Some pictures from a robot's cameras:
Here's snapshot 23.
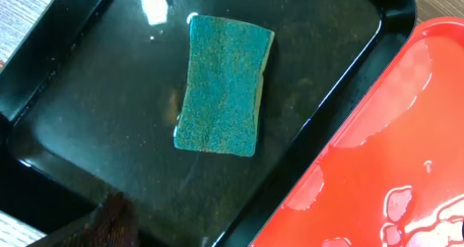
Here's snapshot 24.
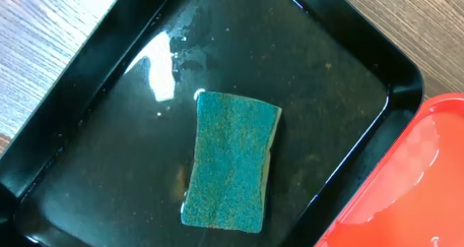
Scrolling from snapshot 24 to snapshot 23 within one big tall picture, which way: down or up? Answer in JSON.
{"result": "down"}

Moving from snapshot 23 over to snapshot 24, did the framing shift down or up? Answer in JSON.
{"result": "up"}

